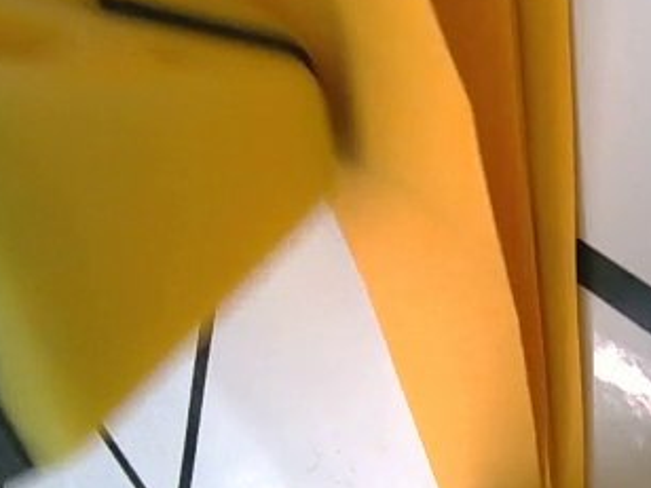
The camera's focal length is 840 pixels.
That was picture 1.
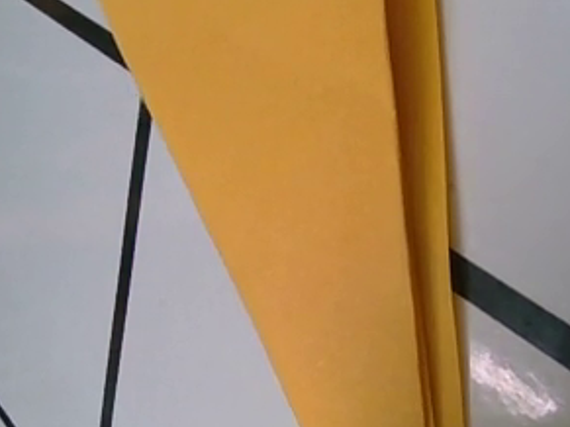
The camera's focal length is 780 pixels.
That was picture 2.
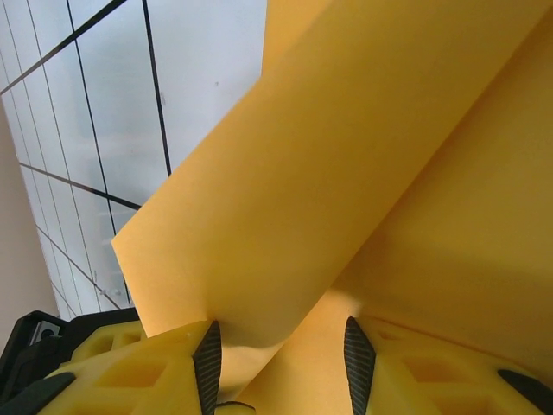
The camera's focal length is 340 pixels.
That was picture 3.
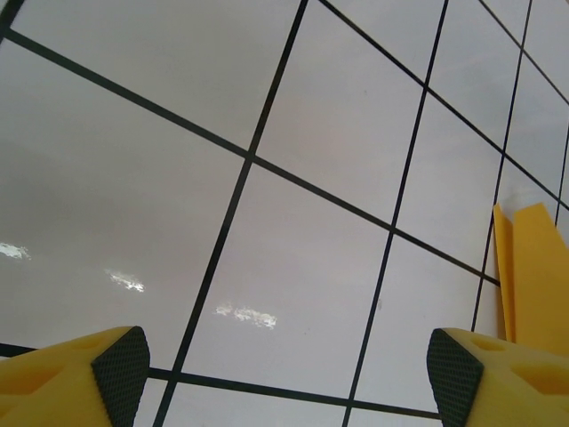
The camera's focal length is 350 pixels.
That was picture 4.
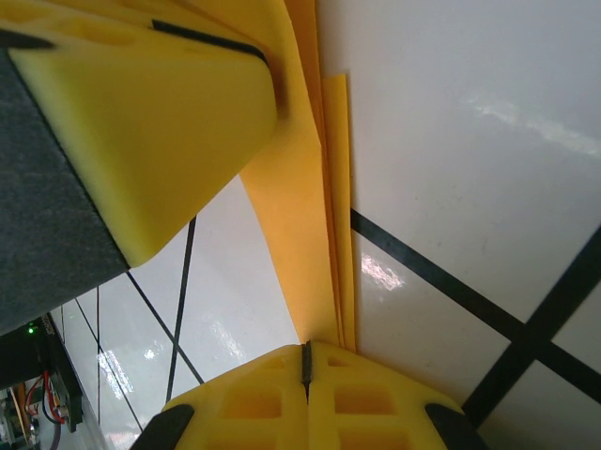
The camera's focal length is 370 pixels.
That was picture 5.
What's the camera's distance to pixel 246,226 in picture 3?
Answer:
approx. 84 mm
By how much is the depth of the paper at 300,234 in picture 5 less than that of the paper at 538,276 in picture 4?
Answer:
167 mm
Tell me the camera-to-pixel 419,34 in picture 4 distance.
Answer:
approx. 230 mm
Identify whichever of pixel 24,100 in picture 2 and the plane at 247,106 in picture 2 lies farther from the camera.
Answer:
pixel 24,100 in picture 2
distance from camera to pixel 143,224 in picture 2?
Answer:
approx. 127 mm
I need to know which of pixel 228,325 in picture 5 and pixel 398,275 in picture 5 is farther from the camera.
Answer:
pixel 228,325 in picture 5
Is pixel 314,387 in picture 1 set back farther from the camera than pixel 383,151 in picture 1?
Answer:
yep
